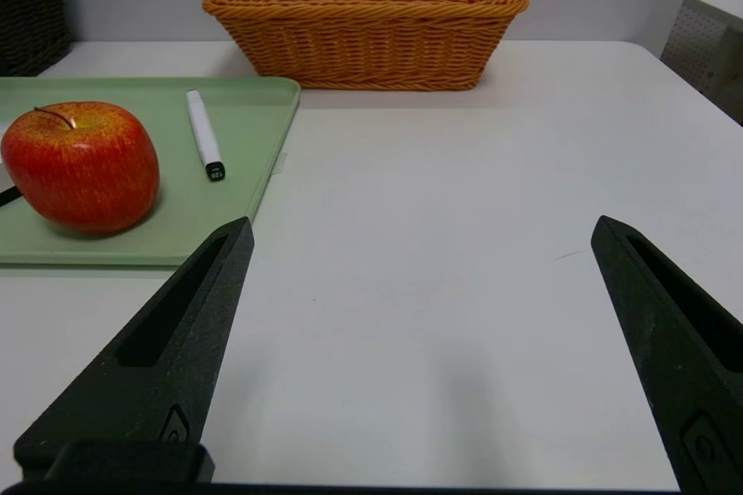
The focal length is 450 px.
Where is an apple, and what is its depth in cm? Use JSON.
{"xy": [78, 152], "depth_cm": 24.1}
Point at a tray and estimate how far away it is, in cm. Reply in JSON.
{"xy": [252, 104], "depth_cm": 42.5}
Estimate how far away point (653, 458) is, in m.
0.18
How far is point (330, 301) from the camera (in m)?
0.25
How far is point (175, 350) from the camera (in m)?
0.07
